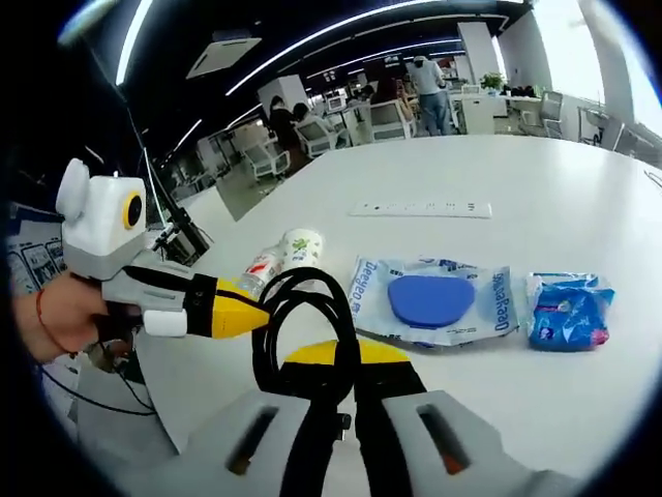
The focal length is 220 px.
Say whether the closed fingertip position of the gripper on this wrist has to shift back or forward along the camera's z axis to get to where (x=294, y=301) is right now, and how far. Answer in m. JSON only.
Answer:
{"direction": "forward", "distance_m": 0.034}

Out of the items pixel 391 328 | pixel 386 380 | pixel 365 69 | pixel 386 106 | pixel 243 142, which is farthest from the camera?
pixel 243 142

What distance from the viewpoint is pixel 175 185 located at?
3.985 meters

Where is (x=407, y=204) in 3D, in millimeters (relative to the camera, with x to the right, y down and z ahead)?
(135, -76, 436)

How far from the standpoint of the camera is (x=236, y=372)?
0.790ft

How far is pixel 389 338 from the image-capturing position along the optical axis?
228 millimetres

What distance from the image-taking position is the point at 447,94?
1.968 meters

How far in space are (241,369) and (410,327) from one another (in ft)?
0.765

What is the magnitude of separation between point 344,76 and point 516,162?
3237 mm

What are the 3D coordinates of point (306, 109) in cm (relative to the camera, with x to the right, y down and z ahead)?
(-45.1, -168.1, 240.3)

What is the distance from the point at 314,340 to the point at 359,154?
0.784 meters

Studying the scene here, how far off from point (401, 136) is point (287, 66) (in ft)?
13.737

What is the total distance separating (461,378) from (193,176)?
5.835m

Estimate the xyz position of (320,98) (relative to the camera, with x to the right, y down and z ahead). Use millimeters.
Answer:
(-366, -2373, 3085)

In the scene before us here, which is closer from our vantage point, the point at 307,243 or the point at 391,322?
the point at 391,322

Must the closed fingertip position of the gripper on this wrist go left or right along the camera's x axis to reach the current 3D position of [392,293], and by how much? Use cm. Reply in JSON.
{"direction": "right", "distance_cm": 5.2}

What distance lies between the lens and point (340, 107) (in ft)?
10.008

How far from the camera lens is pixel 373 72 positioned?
7.938 feet

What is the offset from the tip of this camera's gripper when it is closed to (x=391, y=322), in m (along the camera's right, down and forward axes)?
(0.046, 0.039, 0.110)

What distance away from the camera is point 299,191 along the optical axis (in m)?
0.725

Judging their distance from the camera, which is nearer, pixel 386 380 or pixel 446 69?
pixel 386 380

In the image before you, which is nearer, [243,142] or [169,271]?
[169,271]

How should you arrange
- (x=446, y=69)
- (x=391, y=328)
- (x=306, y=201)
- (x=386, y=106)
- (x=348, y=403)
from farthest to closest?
(x=446, y=69) → (x=386, y=106) → (x=306, y=201) → (x=391, y=328) → (x=348, y=403)

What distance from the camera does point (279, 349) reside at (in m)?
0.259

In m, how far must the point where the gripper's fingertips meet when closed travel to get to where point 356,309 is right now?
0.141

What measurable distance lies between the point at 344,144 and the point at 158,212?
2863mm

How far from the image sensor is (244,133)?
4.729m
